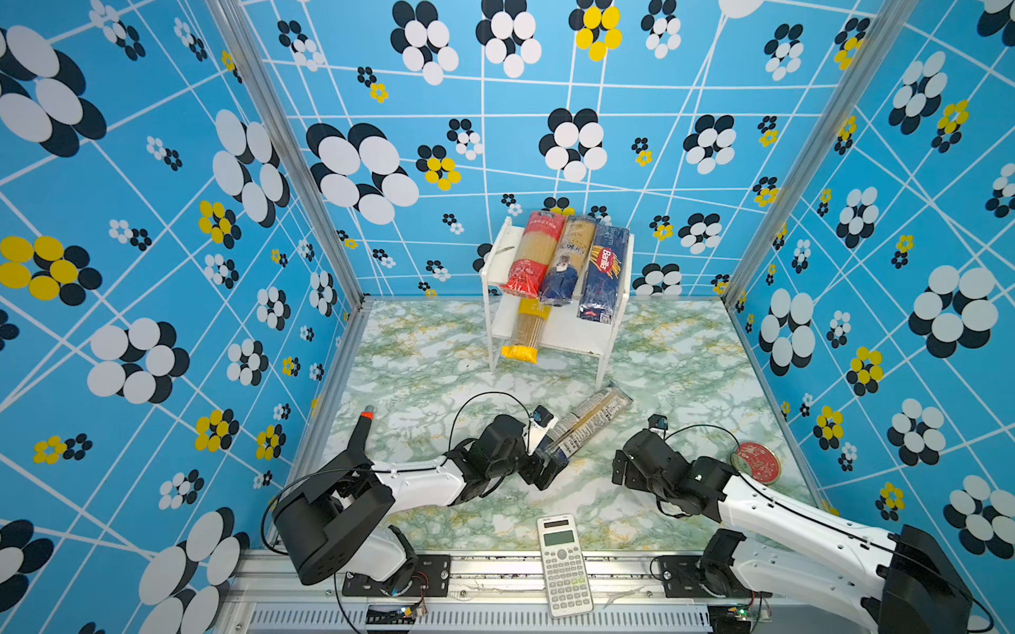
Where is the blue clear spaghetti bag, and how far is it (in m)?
(571, 252), 0.808 m
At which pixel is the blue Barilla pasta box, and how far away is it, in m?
(607, 253), 0.789 m
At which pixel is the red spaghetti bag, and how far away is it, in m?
(526, 277), 0.741 m
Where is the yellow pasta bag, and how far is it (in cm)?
(534, 316), 92.5 cm
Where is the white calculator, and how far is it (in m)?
(564, 565), 0.751 m
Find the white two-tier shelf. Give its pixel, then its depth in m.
(560, 332), 0.924 m
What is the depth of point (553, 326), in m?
0.947
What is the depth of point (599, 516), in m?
0.822
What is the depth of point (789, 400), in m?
1.013
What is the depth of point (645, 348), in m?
1.103
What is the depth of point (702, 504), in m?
0.574
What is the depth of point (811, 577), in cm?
53.1
